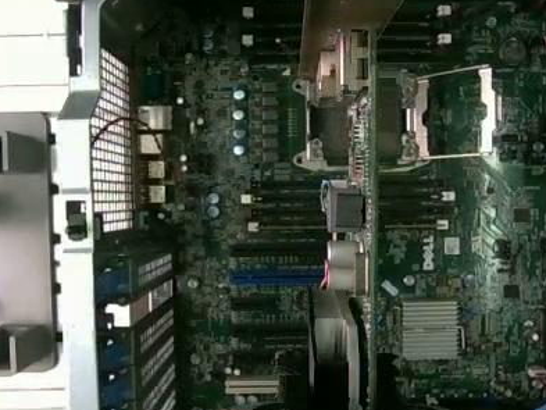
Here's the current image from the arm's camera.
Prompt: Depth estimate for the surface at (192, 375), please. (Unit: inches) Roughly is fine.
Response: About 17 in from the camera.

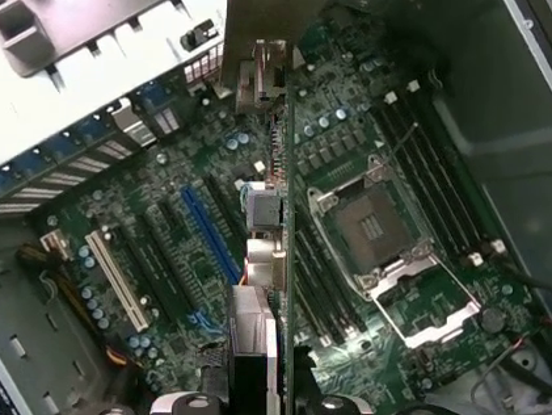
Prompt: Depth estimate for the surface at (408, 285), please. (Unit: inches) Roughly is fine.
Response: About 17 in from the camera.

